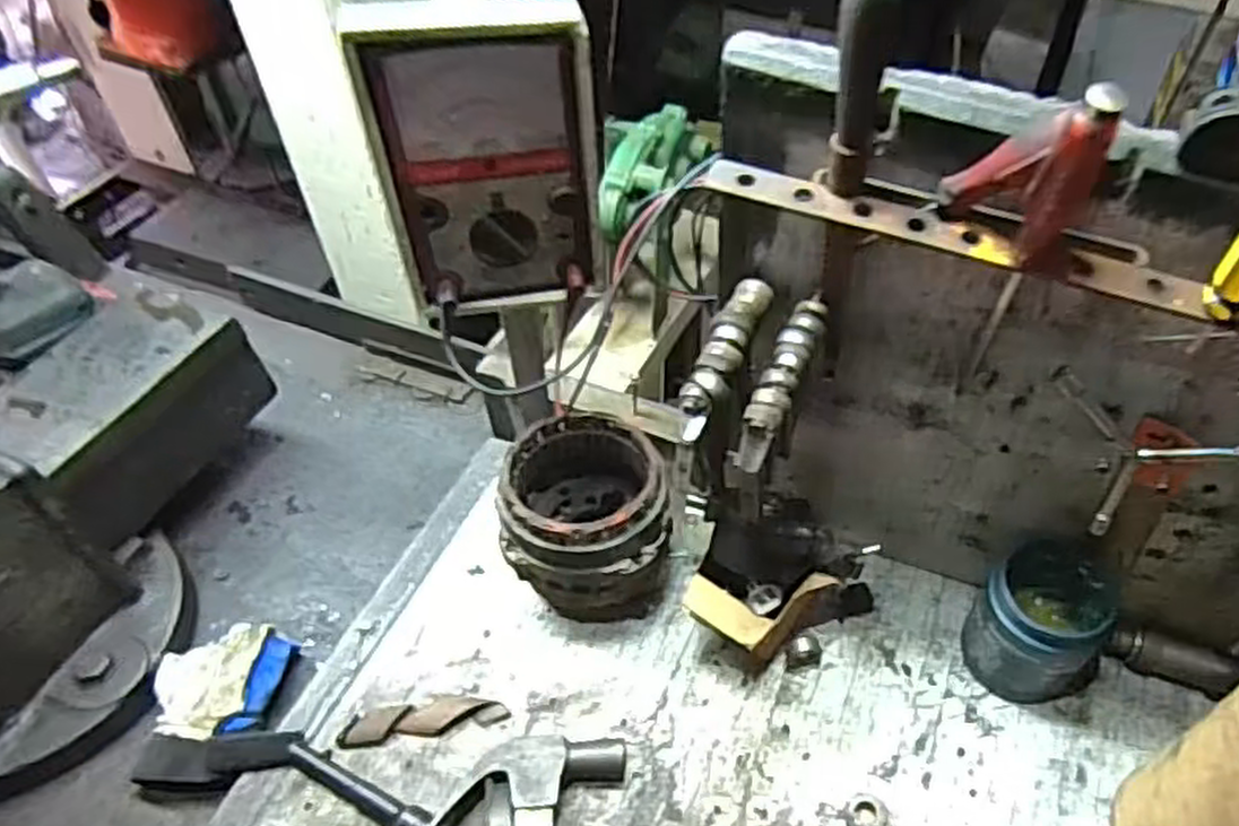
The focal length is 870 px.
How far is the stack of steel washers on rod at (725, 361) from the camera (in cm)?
53.7
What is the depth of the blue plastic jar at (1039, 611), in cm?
67.1
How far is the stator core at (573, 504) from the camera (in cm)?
69.3
